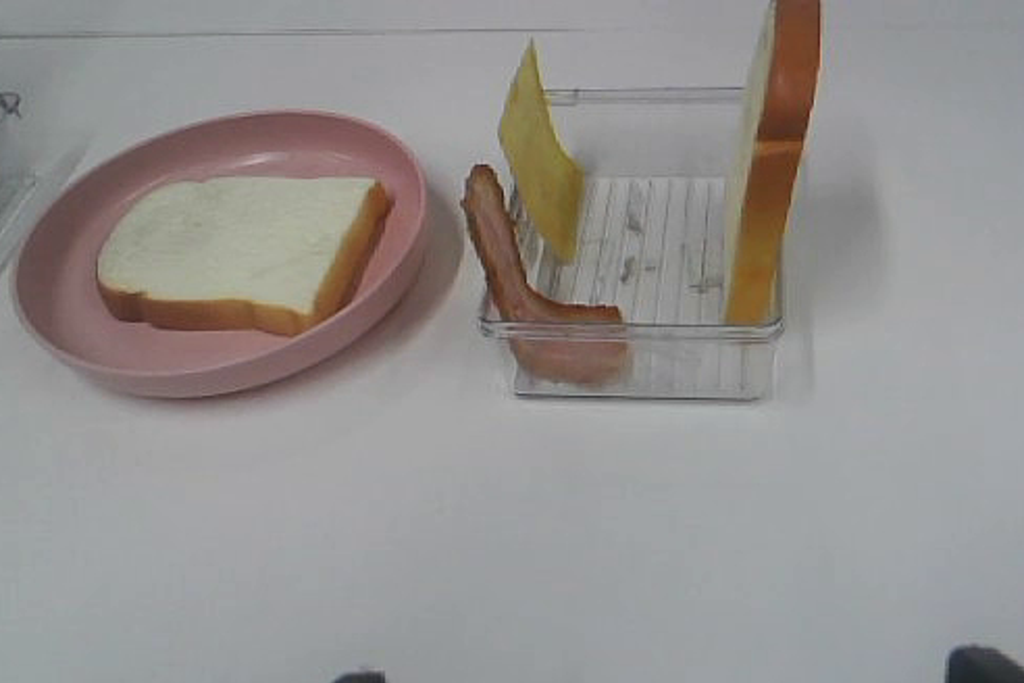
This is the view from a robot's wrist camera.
When the bread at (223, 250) is moved to the yellow cheese slice, does it go right or left in the photo?
Right.
For moving the yellow cheese slice to the plate at (140, 359), state the direction in the image: up or down.
Down.
Would the gripper, opening to 7 in, be too small for the bread?
No.
